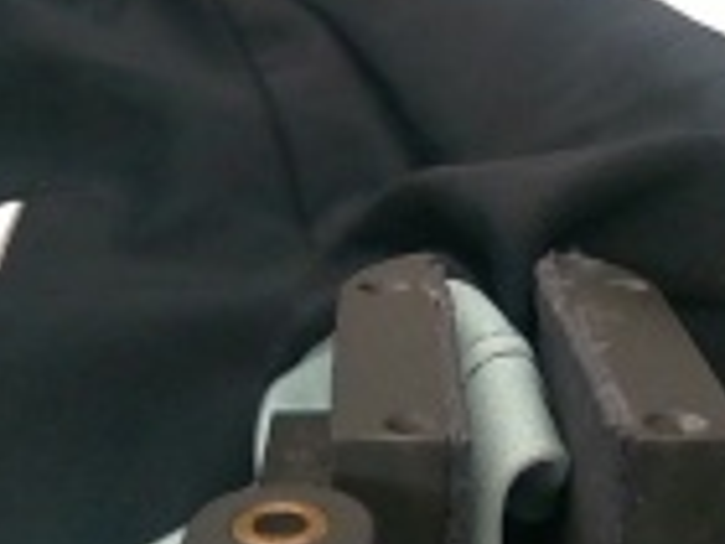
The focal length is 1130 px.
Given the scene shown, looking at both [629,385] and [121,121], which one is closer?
[629,385]

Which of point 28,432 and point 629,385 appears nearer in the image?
point 629,385

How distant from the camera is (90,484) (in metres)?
0.15

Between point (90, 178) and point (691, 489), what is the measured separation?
0.462ft

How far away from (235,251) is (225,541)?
114 mm

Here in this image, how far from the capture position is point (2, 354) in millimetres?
167

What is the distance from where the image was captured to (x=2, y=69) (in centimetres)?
21.9

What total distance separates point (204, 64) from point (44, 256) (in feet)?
0.17

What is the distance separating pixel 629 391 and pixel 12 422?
101 mm

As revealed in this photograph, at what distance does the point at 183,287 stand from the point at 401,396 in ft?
0.29

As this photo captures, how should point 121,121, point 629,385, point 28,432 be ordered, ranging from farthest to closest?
point 121,121 > point 28,432 > point 629,385

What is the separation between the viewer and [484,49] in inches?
7.56

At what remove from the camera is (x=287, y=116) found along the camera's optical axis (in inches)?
7.94

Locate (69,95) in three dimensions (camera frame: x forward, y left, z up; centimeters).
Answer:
(21.2, 5.3, 3.2)

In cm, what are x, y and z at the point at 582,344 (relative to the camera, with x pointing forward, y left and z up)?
(10.1, -2.0, -0.7)

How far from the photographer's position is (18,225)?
0.19 meters

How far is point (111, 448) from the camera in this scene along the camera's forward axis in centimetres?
15.9

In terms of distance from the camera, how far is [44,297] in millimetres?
176

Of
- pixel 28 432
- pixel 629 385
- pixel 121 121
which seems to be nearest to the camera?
pixel 629 385

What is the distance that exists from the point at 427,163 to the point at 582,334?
96 mm

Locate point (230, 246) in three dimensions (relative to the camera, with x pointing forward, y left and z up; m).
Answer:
(0.187, 0.021, 0.004)

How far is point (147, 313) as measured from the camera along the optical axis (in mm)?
170
